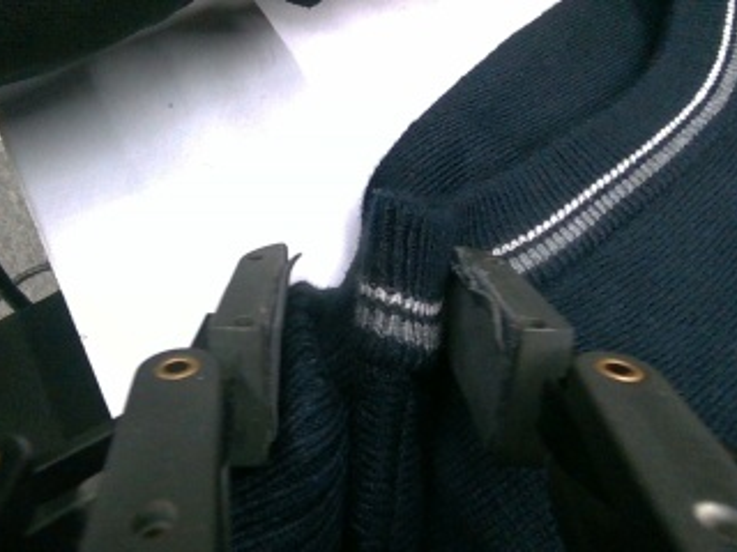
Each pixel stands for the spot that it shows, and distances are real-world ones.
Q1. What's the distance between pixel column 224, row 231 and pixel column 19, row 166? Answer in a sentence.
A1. The segment joining pixel column 224, row 231 and pixel column 19, row 166 has a length of 57 mm.

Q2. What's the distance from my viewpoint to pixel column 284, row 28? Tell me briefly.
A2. The depth of pixel column 284, row 28 is 153 mm.

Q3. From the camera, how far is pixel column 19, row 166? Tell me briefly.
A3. Pixel column 19, row 166 sits 122 mm from the camera.

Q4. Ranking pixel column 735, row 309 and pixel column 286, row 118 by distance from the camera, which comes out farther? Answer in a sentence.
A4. Checking pixel column 735, row 309 against pixel column 286, row 118, the farther from the camera turns out to be pixel column 286, row 118.

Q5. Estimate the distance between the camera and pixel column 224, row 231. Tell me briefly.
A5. The camera depth at pixel column 224, row 231 is 122 mm.

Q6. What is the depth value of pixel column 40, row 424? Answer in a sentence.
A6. The camera sees pixel column 40, row 424 at a depth of 132 mm.

